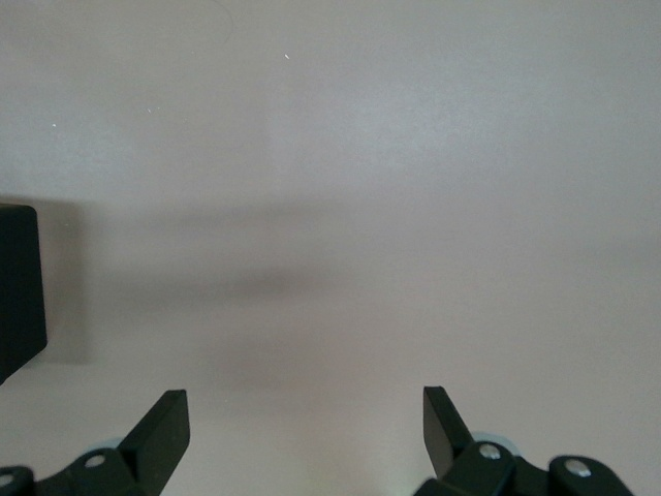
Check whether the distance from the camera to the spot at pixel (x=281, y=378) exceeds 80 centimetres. No.
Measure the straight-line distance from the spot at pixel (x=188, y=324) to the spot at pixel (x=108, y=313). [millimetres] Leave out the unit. 122
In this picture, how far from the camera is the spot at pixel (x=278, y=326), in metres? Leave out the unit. 0.598
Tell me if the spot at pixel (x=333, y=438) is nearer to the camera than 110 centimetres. Yes.
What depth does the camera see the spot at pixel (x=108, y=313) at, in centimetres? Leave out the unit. 60.1
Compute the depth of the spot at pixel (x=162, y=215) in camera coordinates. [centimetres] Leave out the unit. 56.7
